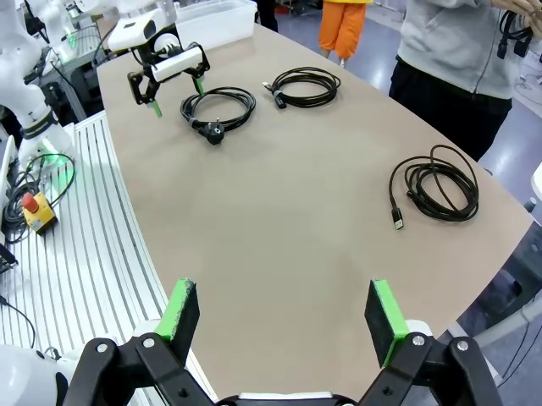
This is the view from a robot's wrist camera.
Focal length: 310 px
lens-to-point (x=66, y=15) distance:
1.375 meters
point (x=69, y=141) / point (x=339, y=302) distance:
0.949 meters
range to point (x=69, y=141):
0.838 meters
